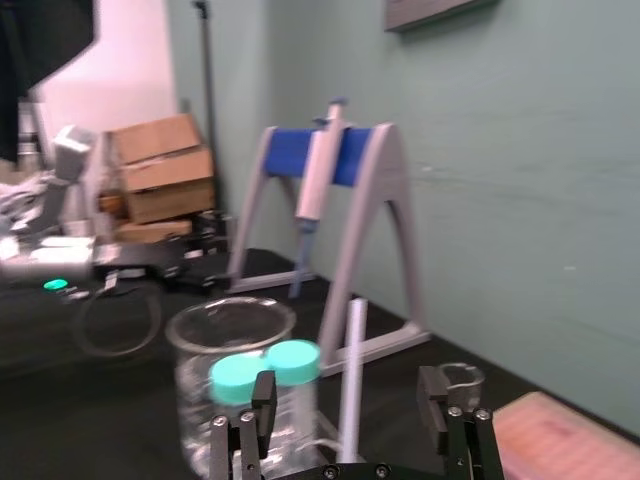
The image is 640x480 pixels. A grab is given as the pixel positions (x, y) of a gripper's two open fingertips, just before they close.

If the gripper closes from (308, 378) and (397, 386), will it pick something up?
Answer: Yes

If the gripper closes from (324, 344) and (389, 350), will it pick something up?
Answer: Yes

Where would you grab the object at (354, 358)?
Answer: [[325, 407], [375, 412]]

